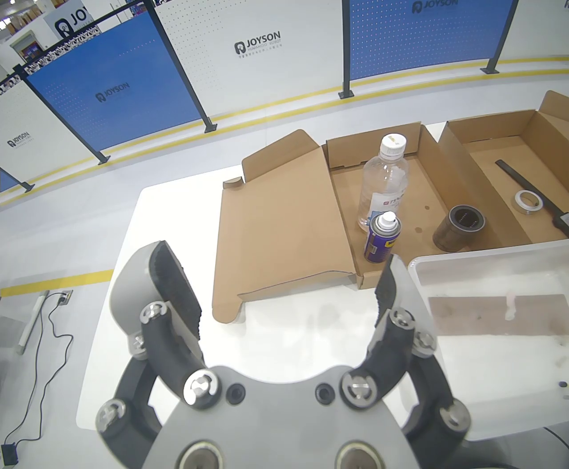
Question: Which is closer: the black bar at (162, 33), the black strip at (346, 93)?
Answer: Looks like the black bar.

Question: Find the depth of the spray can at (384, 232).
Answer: About 0.30m from the camera.

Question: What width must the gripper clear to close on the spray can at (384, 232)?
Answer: 0.04m, roughly.

